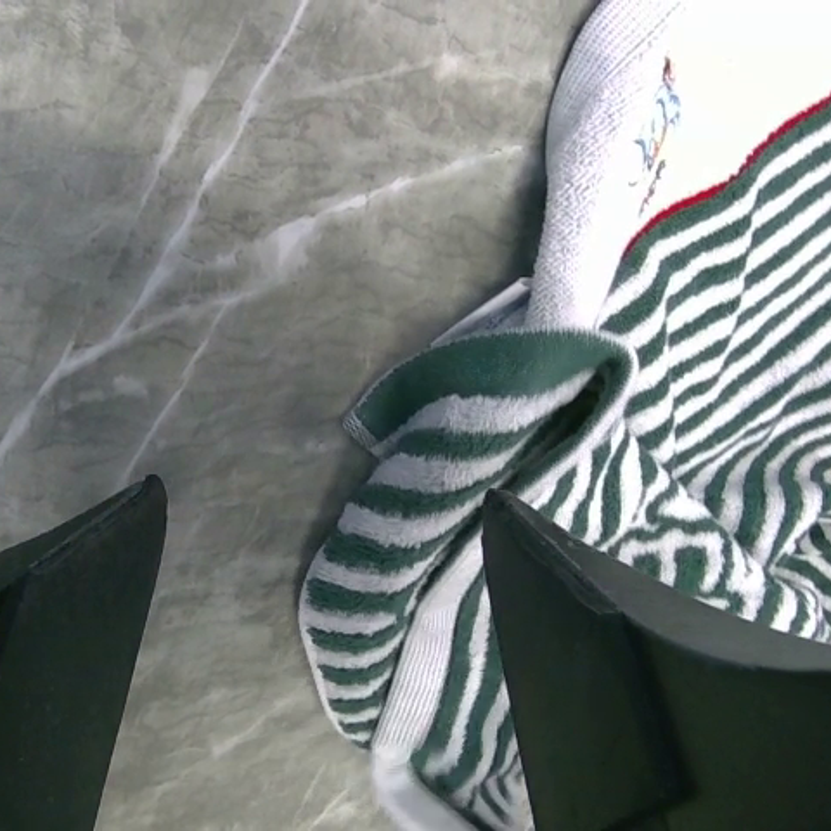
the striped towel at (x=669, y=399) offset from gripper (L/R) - right 13 centimeters
